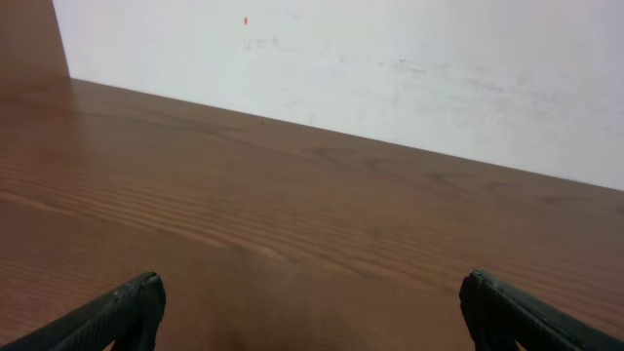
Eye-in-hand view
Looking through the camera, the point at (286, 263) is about 318 millimetres away.
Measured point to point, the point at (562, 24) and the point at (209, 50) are 567 millimetres apart.
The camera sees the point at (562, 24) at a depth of 474 millimetres.
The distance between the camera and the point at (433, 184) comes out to 504 millimetres.
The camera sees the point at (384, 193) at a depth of 457 millimetres.
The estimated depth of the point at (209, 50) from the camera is 557 millimetres.
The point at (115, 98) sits 571 millimetres from the camera.
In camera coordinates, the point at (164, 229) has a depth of 328 millimetres.
